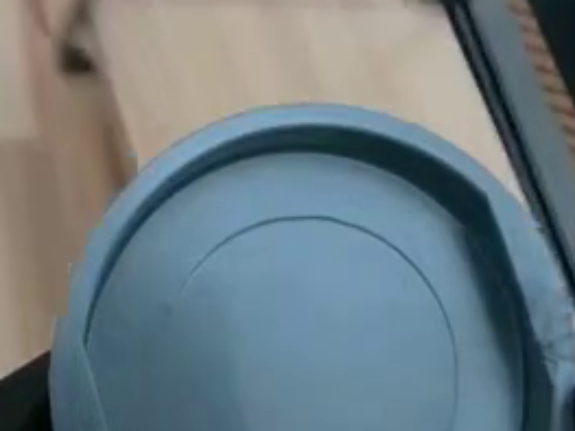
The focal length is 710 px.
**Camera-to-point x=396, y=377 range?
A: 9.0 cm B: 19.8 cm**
A

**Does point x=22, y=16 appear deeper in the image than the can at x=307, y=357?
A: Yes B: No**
A

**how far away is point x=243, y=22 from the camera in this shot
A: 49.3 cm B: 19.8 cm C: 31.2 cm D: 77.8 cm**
C

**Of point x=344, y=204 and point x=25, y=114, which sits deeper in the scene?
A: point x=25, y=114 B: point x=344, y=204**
A

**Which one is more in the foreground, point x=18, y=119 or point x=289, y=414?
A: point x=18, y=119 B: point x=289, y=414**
B

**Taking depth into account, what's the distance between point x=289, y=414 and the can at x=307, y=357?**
0.7 cm

